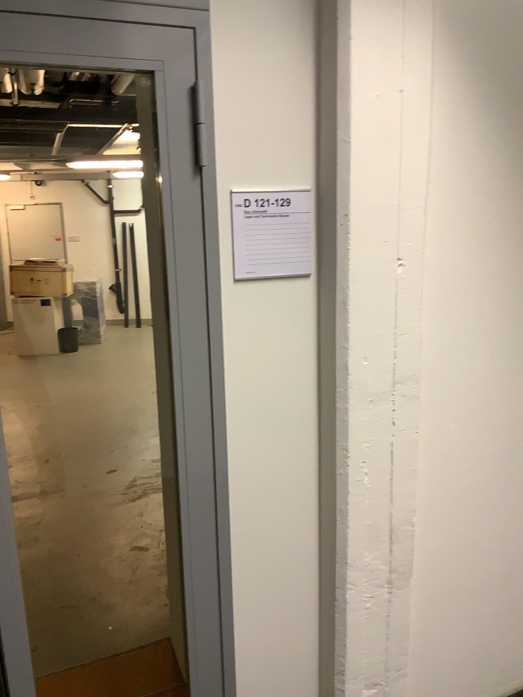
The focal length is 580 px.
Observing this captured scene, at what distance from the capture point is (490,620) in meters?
1.90

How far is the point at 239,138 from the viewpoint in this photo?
1378 millimetres

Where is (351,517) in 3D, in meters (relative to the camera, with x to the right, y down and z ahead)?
(0.25, 0.48, 1.56)

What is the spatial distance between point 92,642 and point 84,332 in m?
1.66

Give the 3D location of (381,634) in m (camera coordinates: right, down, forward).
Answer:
(0.36, 0.86, 1.70)

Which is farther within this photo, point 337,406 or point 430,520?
point 430,520

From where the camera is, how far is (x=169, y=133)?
1344 millimetres

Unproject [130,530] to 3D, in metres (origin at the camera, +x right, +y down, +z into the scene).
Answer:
(-0.83, 1.21, 3.69)

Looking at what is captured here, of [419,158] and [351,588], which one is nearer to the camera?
[419,158]

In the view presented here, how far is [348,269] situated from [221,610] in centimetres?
99

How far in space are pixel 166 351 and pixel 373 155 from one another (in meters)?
0.92

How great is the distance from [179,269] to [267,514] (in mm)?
719

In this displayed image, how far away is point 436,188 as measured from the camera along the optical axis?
4.90 ft

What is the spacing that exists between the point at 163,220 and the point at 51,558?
269cm

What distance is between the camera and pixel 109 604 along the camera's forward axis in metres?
3.00

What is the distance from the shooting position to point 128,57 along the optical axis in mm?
1239

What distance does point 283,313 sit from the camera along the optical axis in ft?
4.94

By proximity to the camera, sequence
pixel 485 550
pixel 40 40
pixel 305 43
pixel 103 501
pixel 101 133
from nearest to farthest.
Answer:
pixel 40 40, pixel 305 43, pixel 485 550, pixel 101 133, pixel 103 501

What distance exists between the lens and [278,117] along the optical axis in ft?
4.60

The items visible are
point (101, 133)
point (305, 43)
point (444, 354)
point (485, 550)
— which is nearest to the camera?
point (305, 43)

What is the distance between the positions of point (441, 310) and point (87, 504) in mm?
3243

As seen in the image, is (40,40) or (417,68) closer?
(40,40)

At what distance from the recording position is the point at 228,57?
1.33 meters
